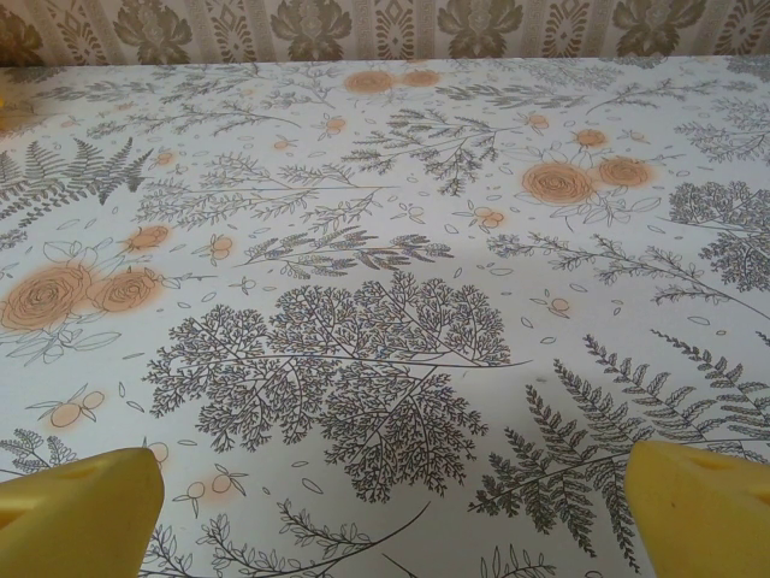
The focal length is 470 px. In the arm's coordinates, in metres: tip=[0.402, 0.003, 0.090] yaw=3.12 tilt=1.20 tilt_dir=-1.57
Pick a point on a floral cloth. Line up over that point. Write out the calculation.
Floral cloth: pixel (385, 301)
Where the gripper would land: (407, 564)
Gap right in the image ~ -0.006 m
Gap up in the image ~ 0.110 m
Image right, in the arm's axes = (cos(yaw), sin(yaw)) = (cos(3.12), sin(3.12)) = (-1.000, 0.022)
Image up, in the arm's axes = (-sin(yaw), cos(yaw)) = (-0.022, -1.000)
Move = gap right * image right + gap up * image up = -0.006 * (-1.000, 0.022) + 0.110 * (-0.022, -1.000) = (0.004, -0.110) m
New position = tip + move = (0.402, 0.003) + (0.004, -0.110) = (0.406, -0.107) m
Distance to move = sqrt(0.004**2 + (-0.110)**2) = 0.110 m
Lined up already (within 0.02 m)? 0.110 >= 0.02, so no
